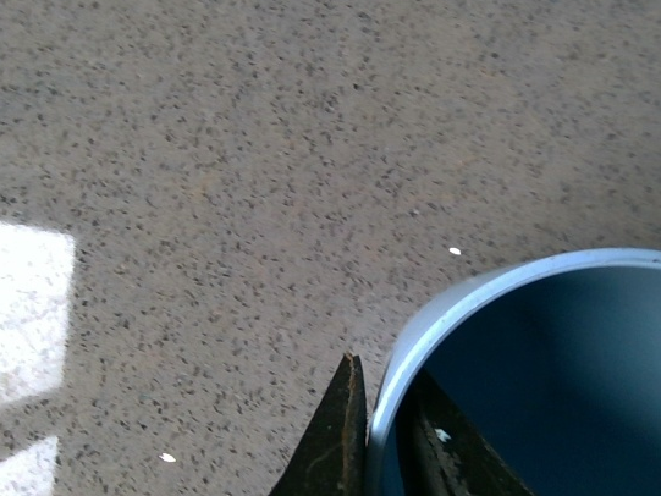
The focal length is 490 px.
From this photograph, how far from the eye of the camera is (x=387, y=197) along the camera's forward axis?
18.5 cm

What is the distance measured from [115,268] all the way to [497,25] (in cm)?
17.5

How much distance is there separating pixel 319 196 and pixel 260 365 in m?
0.07

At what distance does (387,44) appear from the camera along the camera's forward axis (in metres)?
0.19

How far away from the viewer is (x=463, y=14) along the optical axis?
0.20 metres

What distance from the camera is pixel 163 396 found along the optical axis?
0.17 meters

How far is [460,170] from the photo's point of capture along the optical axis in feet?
0.61

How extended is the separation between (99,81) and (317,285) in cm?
11.6

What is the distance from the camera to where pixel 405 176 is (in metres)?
0.19

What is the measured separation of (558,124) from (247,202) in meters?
0.12

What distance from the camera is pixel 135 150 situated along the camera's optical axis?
0.19 metres

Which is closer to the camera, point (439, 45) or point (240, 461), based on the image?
point (240, 461)

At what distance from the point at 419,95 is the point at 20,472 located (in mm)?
203

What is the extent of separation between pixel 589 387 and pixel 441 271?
6.2cm

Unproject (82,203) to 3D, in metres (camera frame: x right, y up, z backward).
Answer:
(-0.094, 0.017, -0.184)

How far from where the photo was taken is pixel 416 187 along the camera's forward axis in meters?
0.19

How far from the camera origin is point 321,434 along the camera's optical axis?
7.2 cm

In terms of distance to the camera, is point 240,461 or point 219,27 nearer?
point 240,461

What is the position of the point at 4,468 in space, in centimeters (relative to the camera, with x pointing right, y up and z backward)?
(-11.7, -7.9, -17.0)

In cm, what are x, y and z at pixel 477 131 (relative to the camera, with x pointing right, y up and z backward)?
(5.6, 4.5, -18.9)
